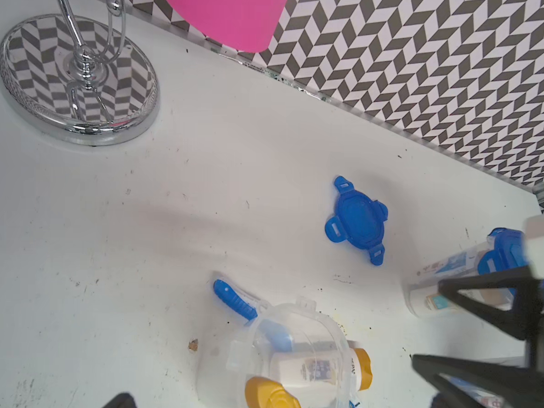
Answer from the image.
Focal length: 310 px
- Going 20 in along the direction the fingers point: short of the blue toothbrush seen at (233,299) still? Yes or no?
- No
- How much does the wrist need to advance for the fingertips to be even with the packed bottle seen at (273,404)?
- 6 cm
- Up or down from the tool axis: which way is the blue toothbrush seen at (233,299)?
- Down
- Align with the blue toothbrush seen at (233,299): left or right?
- Left
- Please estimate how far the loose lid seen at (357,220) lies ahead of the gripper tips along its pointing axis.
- 34 cm
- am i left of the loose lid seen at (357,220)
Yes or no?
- Yes
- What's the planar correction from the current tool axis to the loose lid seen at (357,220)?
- 13 cm to the right; 11 cm down
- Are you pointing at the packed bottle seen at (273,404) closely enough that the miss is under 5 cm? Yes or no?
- No
